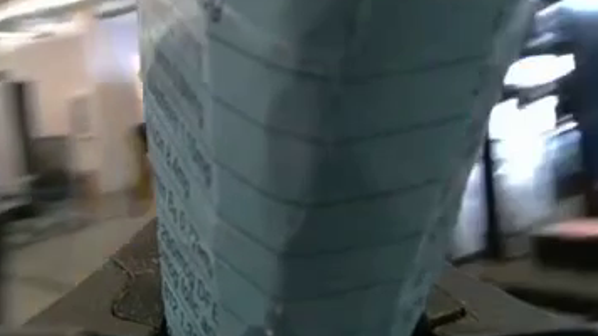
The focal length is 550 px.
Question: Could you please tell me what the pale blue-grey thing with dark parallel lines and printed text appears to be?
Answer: A printed package or wrapper

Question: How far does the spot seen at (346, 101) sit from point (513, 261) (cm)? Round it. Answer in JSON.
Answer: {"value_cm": 103}

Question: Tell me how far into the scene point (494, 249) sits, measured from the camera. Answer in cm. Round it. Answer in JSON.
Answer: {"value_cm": 103}

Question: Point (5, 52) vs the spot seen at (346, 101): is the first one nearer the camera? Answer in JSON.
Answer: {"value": false}

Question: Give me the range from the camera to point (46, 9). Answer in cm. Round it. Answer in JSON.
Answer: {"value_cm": 324}

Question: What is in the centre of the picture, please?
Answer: It is a pale blue-grey item with printed text on its left side and dark lines across its front, which looks like some kind of packaging.

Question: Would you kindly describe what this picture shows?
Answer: A pale blue-grey, shiny item with lines and printed text fills the middle of the view close to the camera, with dark gripper-like parts below it and a blurry indoor space behind.

